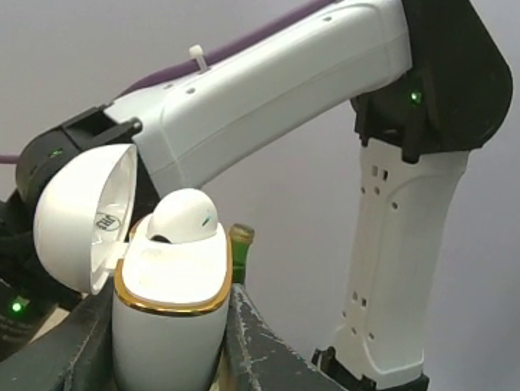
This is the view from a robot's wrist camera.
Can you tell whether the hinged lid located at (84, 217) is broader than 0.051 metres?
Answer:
No
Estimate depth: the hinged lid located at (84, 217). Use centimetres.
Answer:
The hinged lid located at (84, 217) sits about 11.5 centimetres away.
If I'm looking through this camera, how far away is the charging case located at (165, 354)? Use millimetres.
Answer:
It's 100 millimetres away.
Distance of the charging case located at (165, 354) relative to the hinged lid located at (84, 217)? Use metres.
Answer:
About 0.033 metres, straight-line.
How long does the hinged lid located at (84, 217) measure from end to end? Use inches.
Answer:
I make the hinged lid located at (84, 217) about 1.2 inches.
